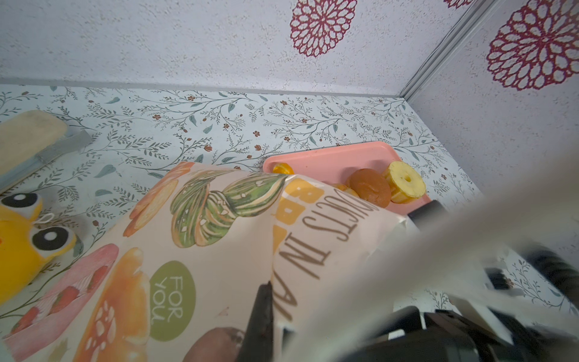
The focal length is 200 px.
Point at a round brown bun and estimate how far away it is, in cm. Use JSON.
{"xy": [365, 181], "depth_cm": 41.3}
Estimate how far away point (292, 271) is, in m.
0.085
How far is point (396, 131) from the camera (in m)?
0.625
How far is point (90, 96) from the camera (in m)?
0.416
